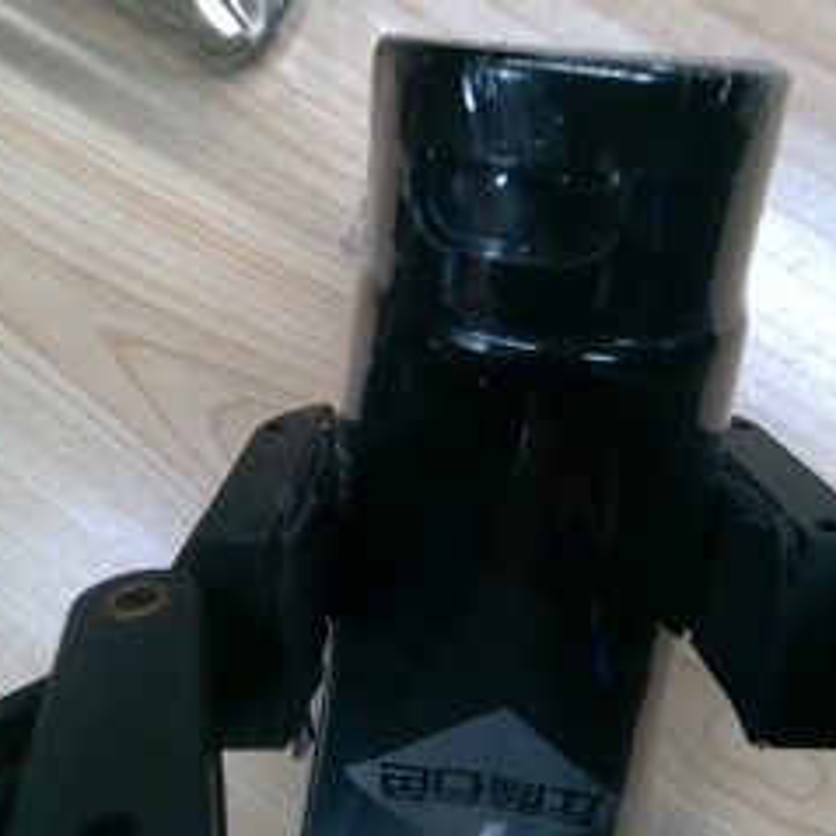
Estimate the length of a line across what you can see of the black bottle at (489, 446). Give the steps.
Real size ≈ 3.9 cm
Edge pixels: (340, 432), (713, 467)
Size in the image = √((713 - 340)² + (467 - 432)²) = 375 px
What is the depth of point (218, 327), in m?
0.165
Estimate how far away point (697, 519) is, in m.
0.083
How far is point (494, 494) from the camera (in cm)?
7.3
